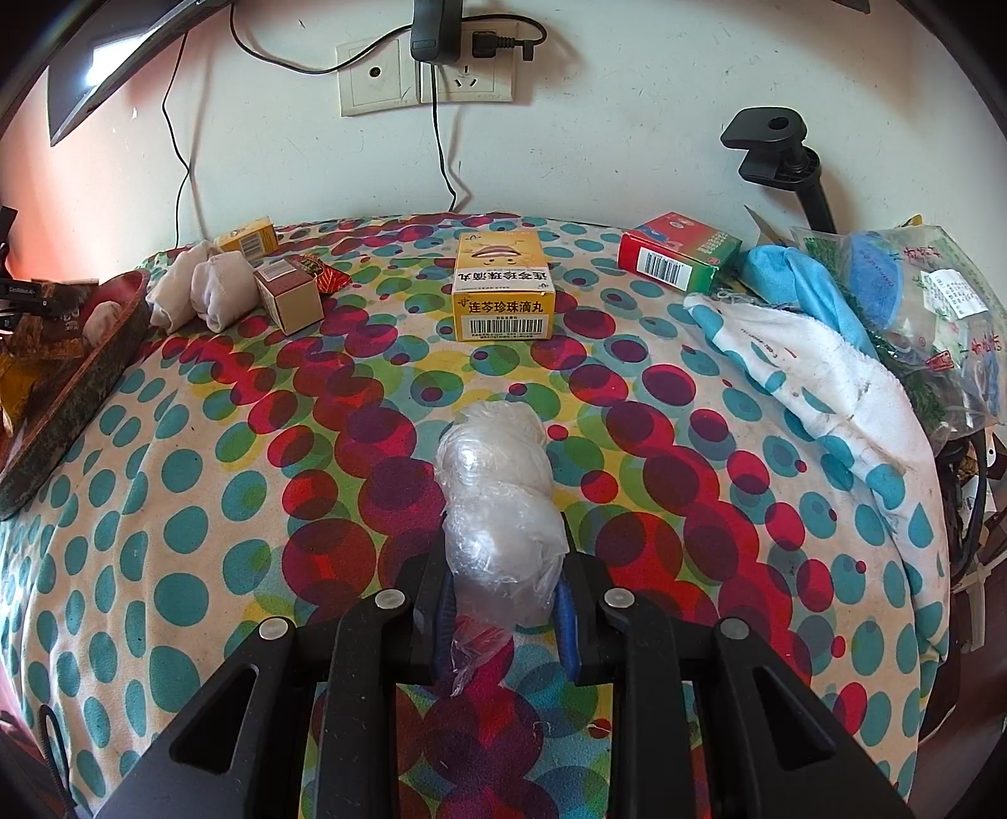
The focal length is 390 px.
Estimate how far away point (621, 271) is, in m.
0.26
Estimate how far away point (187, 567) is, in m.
0.11
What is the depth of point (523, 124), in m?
0.27
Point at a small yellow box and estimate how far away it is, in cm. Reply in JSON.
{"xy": [501, 291], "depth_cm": 17.9}
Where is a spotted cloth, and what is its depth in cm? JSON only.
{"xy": [253, 473], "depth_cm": 14.3}
